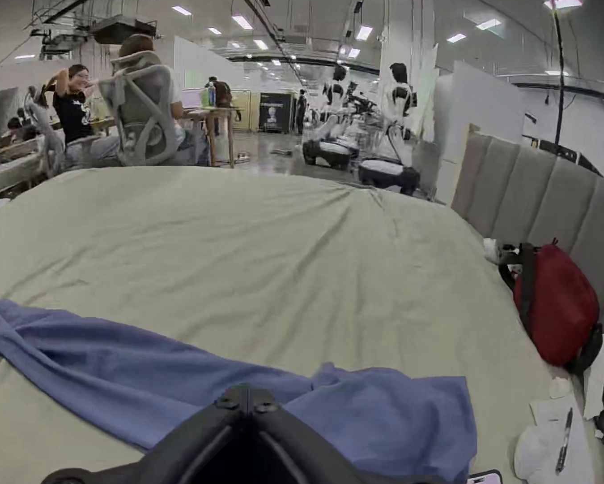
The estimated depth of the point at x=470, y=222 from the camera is 0.864 metres.
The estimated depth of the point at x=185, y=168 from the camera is 0.990 metres.
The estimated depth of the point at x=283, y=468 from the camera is 0.054 metres.
